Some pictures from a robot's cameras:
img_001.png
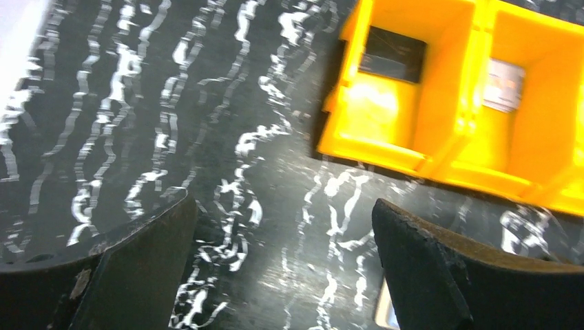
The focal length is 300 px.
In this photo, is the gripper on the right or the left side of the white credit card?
left
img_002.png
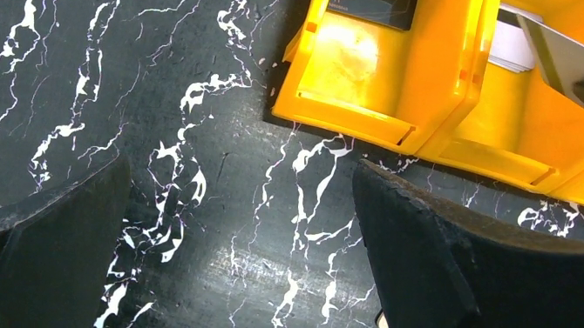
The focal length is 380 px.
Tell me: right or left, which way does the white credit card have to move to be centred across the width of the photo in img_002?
left
